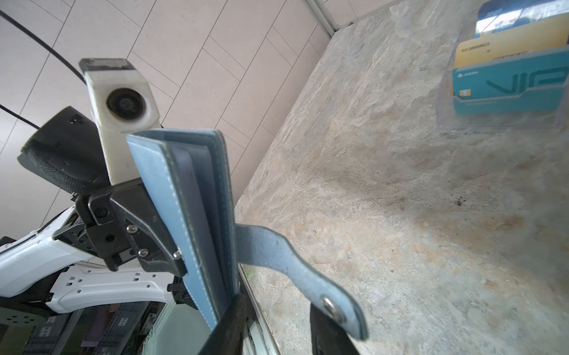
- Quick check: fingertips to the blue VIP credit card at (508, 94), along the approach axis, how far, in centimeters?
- 18.1 cm.
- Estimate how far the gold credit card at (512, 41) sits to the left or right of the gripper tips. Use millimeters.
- Right: 259 mm.
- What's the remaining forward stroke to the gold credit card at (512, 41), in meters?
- 0.198 m.
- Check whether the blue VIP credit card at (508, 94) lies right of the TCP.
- Yes.
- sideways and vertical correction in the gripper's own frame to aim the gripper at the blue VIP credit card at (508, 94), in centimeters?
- Right: 26.3 cm, up: 7.8 cm.
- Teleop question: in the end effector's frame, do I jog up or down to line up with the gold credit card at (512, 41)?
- Up.
